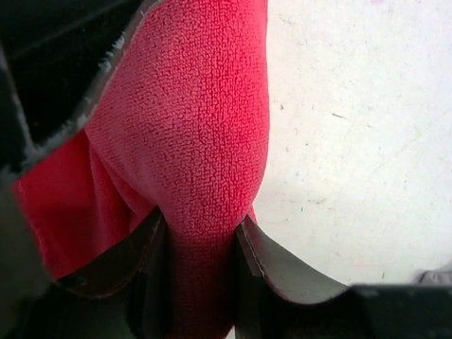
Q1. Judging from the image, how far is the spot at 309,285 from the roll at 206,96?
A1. About 63 millimeters

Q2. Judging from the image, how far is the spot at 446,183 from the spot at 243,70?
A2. About 296 millimeters

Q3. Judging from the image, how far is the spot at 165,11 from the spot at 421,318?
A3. About 103 millimeters

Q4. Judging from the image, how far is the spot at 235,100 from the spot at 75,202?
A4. About 93 millimeters

